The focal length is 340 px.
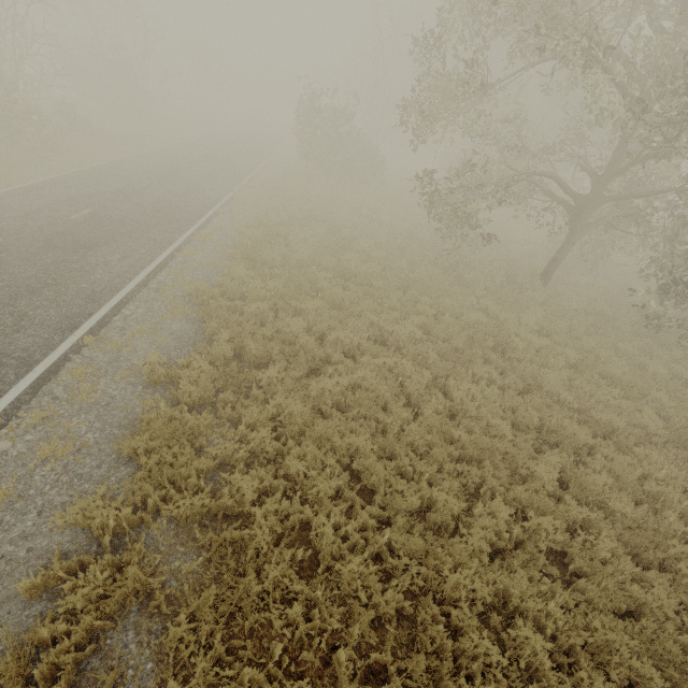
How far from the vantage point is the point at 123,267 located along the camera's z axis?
9.91 meters

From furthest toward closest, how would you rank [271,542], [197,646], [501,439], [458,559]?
[501,439], [458,559], [271,542], [197,646]

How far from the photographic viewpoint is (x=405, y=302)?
1129cm

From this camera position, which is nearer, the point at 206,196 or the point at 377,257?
the point at 377,257

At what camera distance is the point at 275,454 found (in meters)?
6.07

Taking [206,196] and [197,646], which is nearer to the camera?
[197,646]

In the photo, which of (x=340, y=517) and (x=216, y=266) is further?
(x=216, y=266)

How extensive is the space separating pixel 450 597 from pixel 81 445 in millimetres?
5963

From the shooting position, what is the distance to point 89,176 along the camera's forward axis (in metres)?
16.1

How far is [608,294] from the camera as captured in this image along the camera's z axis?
52.4ft

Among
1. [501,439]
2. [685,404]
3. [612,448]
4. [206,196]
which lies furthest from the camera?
[206,196]

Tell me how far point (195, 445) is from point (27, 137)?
80.3 feet

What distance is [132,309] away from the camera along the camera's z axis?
28.4 feet

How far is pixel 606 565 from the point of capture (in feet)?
16.7

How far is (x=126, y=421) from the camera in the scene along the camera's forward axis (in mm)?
6008

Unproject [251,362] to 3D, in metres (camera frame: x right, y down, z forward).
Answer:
(-2.11, 0.43, 7.81)

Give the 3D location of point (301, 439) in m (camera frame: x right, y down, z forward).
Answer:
(-0.76, 1.71, 6.19)

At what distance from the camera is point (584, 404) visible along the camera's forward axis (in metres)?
8.18

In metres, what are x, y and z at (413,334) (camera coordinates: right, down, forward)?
(1.92, -0.25, 9.55)

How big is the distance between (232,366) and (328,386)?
1.94 m

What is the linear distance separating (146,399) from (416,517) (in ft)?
17.2

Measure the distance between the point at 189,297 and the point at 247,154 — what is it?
23.4m
